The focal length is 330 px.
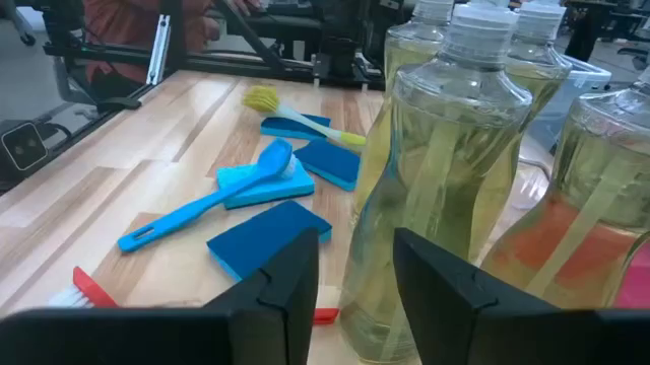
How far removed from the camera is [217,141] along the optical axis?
0.467m

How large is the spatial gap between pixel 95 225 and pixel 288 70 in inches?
21.41

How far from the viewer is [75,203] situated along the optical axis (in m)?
0.314

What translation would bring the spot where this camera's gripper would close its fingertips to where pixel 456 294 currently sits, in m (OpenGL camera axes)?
(0.015, -0.003, 0.045)

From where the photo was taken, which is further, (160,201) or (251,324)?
(160,201)

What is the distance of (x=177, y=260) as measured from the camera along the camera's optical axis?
272mm

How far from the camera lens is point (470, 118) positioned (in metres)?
0.141

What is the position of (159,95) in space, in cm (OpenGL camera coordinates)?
(-28.9, 15.4, -57.2)

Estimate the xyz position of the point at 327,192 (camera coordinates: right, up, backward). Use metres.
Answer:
(0.003, -0.010, -0.380)

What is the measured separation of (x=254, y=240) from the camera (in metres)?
0.295

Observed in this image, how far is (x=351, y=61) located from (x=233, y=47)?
0.288 meters

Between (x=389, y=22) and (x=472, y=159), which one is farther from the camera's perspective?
(x=389, y=22)

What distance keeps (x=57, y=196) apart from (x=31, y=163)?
92 mm

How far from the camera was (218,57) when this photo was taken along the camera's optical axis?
755mm

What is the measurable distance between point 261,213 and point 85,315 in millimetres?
292

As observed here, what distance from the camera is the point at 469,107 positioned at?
5.49 inches

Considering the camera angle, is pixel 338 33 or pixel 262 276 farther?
pixel 338 33

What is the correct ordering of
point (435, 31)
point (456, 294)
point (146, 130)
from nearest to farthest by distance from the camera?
1. point (456, 294)
2. point (435, 31)
3. point (146, 130)

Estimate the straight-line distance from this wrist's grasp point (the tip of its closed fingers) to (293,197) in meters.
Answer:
0.264

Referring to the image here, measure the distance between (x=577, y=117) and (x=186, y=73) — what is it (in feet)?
2.276

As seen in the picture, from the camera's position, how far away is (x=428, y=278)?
0.078 metres

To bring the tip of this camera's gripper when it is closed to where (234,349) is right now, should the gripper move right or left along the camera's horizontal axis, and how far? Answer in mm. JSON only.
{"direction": "left", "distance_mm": 21}

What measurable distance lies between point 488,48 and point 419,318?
0.380 ft

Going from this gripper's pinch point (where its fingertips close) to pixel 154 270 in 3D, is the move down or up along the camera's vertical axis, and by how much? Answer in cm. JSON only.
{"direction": "down", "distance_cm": 5.1}

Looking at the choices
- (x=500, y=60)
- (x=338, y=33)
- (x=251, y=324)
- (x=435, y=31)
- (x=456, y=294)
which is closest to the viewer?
(x=251, y=324)

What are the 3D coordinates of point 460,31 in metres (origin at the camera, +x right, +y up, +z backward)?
(0.058, 0.065, -0.139)

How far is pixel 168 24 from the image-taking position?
2.275 feet
